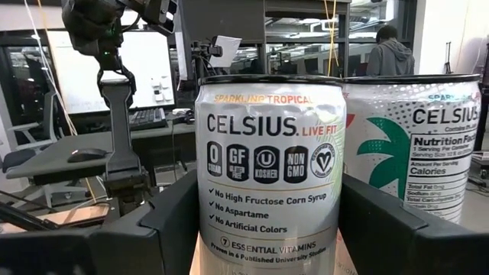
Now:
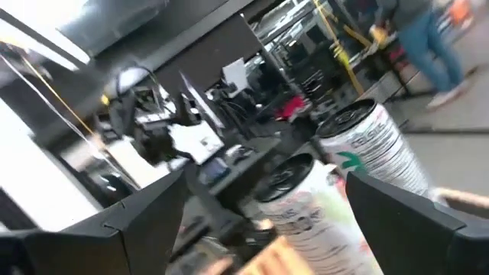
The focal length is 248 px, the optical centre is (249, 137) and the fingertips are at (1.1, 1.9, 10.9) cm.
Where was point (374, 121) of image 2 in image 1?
[472, 95]
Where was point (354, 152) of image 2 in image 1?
[405, 130]
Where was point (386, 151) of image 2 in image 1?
[454, 158]
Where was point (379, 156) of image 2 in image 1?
[438, 160]
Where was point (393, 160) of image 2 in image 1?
[453, 179]
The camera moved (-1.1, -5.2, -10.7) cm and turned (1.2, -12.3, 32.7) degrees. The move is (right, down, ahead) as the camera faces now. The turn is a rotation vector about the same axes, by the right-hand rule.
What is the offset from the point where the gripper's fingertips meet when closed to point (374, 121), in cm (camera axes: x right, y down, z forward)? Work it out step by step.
In image 1: (472, 95)
Lens distortion: small
Without the rotation = (472, 95) rotated by (-1.2, 12.3, -32.7) degrees = (509, -66)
Parallax in y = -66 − 121 = -187 px
Pixels from centre = -66 − 137 = -203 px
Depth = (focal length × move down − pixels from centre × move ahead) / parallax = (248 × (-5.2) − (-203) × (-10.7)) / (-187) = (-1289.6 − 2172.1) / (-187) = -3461.7 / (-187) = 18.5 cm
Right of the camera = (x − centre x) × depth / focal length = (374 − 249) × 18.5 / 248 = 9.3 cm
Down from the camera = (y − centre y) × depth / focal length = (121 − 137) × 18.5 / 248 = -1.2 cm
From the fingertips = (right, down, depth) − fingertips = (9.3, -1.2, 18.5) − (1.1, 1.9, 10.9) = (8.2, -3.1, 7.6) cm
Would the fingertips close on that exact spot? no
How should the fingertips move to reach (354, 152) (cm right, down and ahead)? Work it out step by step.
In image 1: (405, 130)
Lens distortion: small
Without the rotation = (405, 130) rotated by (-1.2, 12.3, -32.7) degrees = (454, 21)
Parallax in y = 21 − 152 = -131 px
Pixels from centre = 21 − 137 = -116 px
Depth = (focal length × move down − pixels from centre × move ahead) / parallax = (248 × (-5.2) − (-116) × (-10.7)) / (-131) = (-1289.6 − 1241.2) / (-131) = -2530.8 / (-131) = 19.3 cm
Right of the camera = (x − centre x) × depth / focal length = (354 − 249) × 19.3 / 248 = 8.2 cm
Down from the camera = (y − centre y) × depth / focal length = (152 − 137) × 19.3 / 248 = 1.2 cm
From the fingertips = (right, down, depth) − fingertips = (8.2, 1.2, 19.3) − (1.1, 1.9, 10.9) = (7.1, -0.7, 8.4) cm
Would the fingertips close on that exact spot? no
